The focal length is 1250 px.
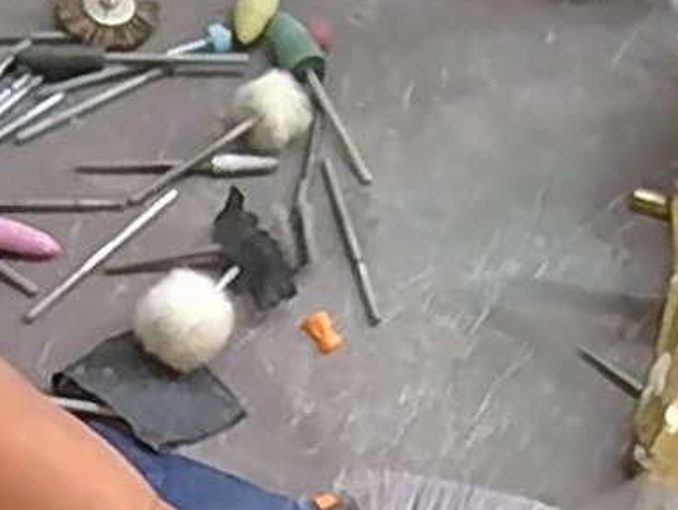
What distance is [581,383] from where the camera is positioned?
256mm

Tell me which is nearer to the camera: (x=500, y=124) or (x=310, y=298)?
(x=310, y=298)

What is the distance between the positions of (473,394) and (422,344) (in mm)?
15

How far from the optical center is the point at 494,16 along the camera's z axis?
316 mm

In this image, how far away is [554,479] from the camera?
24.2 centimetres

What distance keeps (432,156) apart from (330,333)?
56 millimetres

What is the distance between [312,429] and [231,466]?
0.02 metres

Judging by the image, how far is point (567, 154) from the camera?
290 mm

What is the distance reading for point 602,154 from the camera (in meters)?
0.29

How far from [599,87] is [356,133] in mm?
59

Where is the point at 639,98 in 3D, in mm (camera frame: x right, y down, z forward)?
(69, -36, 302)

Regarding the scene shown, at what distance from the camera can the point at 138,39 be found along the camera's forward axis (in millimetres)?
300

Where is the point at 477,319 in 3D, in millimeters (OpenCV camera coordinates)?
(28, 13, 262)

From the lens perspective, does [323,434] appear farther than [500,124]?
No

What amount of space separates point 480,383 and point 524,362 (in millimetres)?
11

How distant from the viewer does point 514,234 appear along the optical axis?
275mm

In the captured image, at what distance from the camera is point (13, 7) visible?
301 mm

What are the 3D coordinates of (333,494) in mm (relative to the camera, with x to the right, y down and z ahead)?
(-1, 45, 235)

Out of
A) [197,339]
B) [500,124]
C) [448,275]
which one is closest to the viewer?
[197,339]

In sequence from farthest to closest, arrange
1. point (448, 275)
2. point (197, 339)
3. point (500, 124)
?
1. point (500, 124)
2. point (448, 275)
3. point (197, 339)

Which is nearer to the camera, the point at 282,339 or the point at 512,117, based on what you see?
the point at 282,339

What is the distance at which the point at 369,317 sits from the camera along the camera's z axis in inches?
10.21

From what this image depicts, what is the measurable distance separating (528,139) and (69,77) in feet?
0.35
